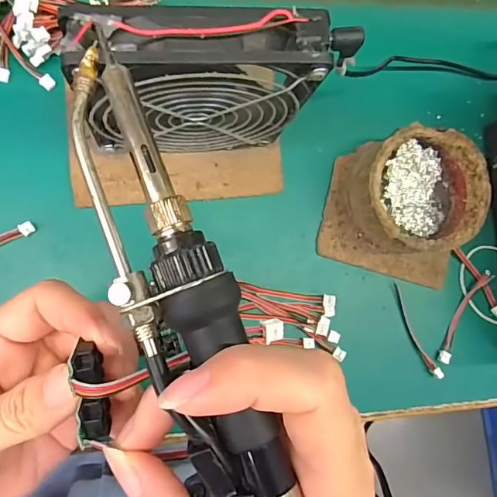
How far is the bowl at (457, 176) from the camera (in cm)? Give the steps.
Opposite edges: (346, 186), (490, 186)
Real size ≈ 10.1 cm
Apparent size = 490 − 346 = 144 px
Focal length ≈ 440 px
Distance from the camera = focal length × real size / apparent size = 440 × 10.1 / 144 = 30.9 cm
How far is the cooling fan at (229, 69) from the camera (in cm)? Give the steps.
Opposite edges: (61, 48), (356, 52)
Real size ≈ 16.5 cm
Apparent size = √((356 − 61)² + (52 − 48)²) = 295 px
Distance from the camera = focal length × real size / apparent size = 440 × 16.5 / 295 = 24.6 cm
